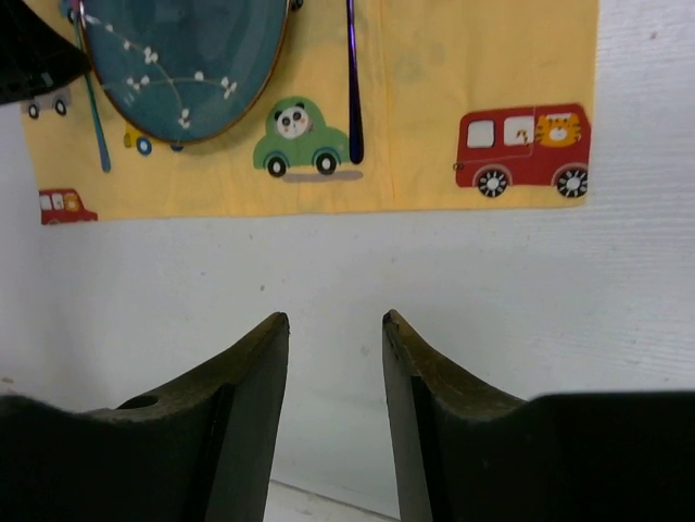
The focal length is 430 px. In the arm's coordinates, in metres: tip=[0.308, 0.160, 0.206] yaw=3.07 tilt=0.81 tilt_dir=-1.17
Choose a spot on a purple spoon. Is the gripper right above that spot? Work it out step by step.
Purple spoon: at (355, 108)
Where the gripper would land: (450, 250)
Offset right in the image ≈ -0.069 m
Offset up in the image ≈ 0.102 m
Image right, in the arm's axes = (cos(yaw), sin(yaw)) = (cos(3.07), sin(3.07)) = (-0.997, 0.072)
Image up, in the arm's axes = (-sin(yaw), cos(yaw)) = (-0.072, -0.997)
Move = offset right × image right + offset up × image up = -0.069 × (-0.997, 0.072) + 0.102 × (-0.072, -0.997) = (0.061, -0.107) m
Goal = tip + move = (0.308, 0.160) + (0.061, -0.107) = (0.369, 0.053) m
Distance to move = √(0.061² + (-0.107)²) = 0.123 m
Lined up (within 0.02 m)? 0.123 ≥ 0.02, so no
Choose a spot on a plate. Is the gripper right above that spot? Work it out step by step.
Plate: at (181, 65)
Where the gripper would land: (450, 250)
Offset right in the image ≈ -0.224 m
Offset up in the image ≈ 0.148 m
Image right, in the arm's axes = (cos(yaw), sin(yaw)) = (cos(3.07), sin(3.07)) = (-0.997, 0.072)
Image up, in the arm's axes = (-sin(yaw), cos(yaw)) = (-0.072, -0.997)
Move = offset right × image right + offset up × image up = -0.224 × (-0.997, 0.072) + 0.148 × (-0.072, -0.997) = (0.213, -0.164) m
Goal = tip + move = (0.308, 0.160) + (0.213, -0.164) = (0.521, -0.004) m
Distance to move = √(0.213² + (-0.164)²) = 0.269 m
Lined up (within 0.02 m)? 0.269 ≥ 0.02, so no
